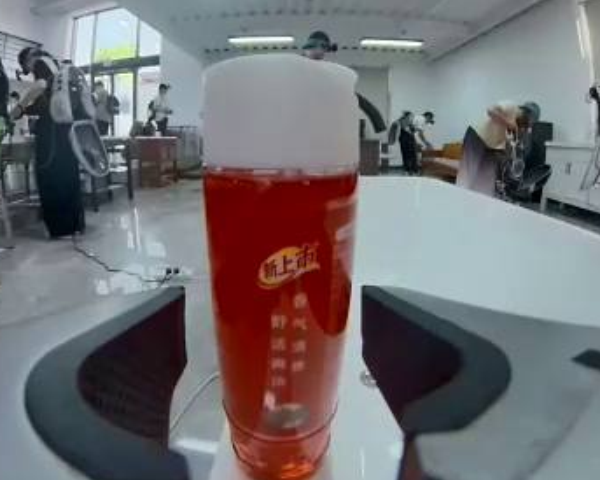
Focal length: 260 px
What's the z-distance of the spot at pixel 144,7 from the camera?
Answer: Roughly 2.53 meters
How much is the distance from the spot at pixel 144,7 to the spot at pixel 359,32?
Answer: Roughly 3.89 meters
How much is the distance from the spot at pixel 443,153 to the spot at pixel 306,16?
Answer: Roughly 4.14 meters
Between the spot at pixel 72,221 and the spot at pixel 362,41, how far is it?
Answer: Roughly 5.13 meters
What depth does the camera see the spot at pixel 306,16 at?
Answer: Roughly 3.52 meters
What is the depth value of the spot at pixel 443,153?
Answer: Roughly 5.35 meters
